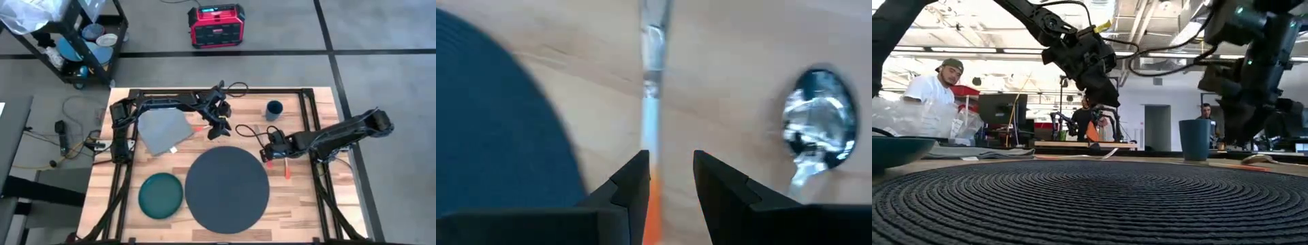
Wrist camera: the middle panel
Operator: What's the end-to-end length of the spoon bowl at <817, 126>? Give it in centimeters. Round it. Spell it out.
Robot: Six centimetres.
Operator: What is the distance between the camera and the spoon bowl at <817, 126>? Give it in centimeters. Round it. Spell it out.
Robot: Thirteen centimetres.
